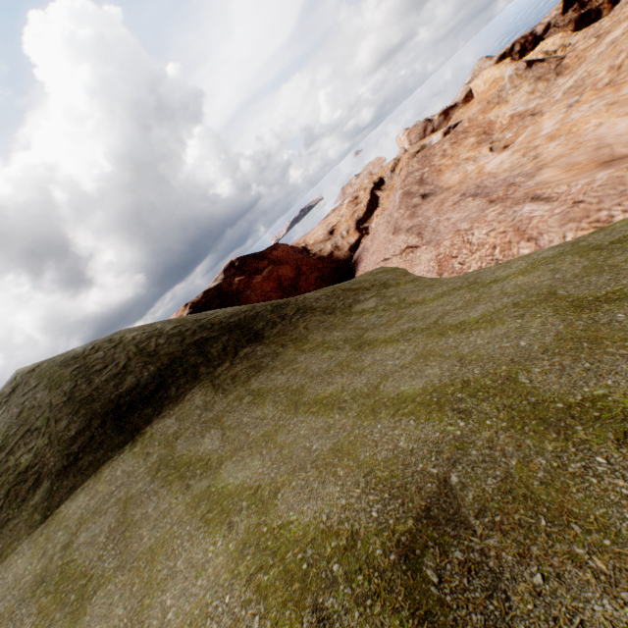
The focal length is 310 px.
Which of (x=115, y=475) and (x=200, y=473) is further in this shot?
(x=115, y=475)

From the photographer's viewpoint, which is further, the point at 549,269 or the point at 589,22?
the point at 589,22

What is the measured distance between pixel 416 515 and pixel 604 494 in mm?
1796

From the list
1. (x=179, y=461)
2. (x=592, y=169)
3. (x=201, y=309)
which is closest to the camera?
(x=179, y=461)

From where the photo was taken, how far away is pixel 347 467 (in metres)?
4.90

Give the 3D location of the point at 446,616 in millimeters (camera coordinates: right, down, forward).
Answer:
(1099, 2502, 2596)

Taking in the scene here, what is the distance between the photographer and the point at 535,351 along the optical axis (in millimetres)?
5309

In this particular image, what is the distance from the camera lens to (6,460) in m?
11.7

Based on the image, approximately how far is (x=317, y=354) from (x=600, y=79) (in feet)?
79.4

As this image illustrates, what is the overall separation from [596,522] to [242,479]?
584 cm

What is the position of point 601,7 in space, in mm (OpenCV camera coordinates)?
(50187, -53436, 54719)

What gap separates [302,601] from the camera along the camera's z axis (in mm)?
3148

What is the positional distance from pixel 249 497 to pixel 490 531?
4.23m

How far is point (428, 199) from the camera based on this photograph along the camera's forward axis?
2439 cm

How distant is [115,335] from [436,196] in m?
22.9

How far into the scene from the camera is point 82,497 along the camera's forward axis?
963 centimetres

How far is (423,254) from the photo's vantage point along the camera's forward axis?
645 inches

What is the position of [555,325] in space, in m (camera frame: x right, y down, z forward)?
(4.38, 0.20, 5.69)

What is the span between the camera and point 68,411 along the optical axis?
12.6 metres

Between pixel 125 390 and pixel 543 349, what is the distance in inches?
558

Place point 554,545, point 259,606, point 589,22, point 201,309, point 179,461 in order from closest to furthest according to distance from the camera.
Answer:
point 554,545, point 259,606, point 179,461, point 201,309, point 589,22

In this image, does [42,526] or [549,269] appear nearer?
[549,269]

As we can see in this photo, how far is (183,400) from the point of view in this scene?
12.1 m
